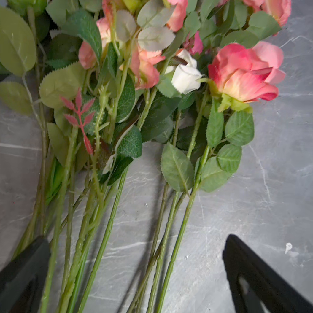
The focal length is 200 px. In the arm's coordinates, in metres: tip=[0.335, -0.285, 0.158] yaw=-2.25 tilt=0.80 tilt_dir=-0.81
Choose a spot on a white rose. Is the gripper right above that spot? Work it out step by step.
White rose: pixel (185, 77)
Where the gripper would land: (121, 222)
Offset right in the picture ≈ 0.062 m
Offset up in the picture ≈ 0.139 m
Picture right, in the arm's axes = (cos(yaw), sin(yaw)) = (cos(-2.25), sin(-2.25)) = (-0.628, -0.778)
Picture up, in the arm's axes = (-sin(yaw), cos(yaw)) = (0.778, -0.628)
Move = offset right * picture right + offset up * picture up = 0.062 * (-0.628, -0.778) + 0.139 * (0.778, -0.628) = (0.069, -0.136) m
Target = tip + move = (0.335, -0.285) + (0.069, -0.136) = (0.404, -0.421) m
Length of the move = sqrt(0.069^2 + (-0.136)^2) = 0.153 m
Lined up (within 0.02 m)? 0.153 >= 0.02, so no
